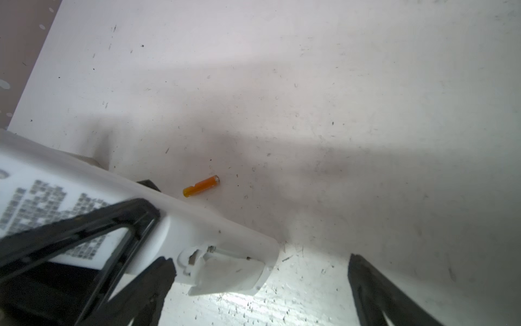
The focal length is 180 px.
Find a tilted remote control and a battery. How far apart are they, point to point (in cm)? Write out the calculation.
Tilted remote control: at (197, 234), depth: about 11.9 cm
Battery: at (201, 186), depth: about 20.3 cm
Offset in the image plane: about 3.0 cm
Depth offset = 20.3 - 11.9 = 8.4 cm
Straight-line distance = sqrt(offset in the image plane^2 + depth offset^2) = sqrt(3.0^2 + 8.4^2) = 8.9 cm
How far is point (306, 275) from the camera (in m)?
0.16
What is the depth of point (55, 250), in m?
0.08
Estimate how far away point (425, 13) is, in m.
0.18
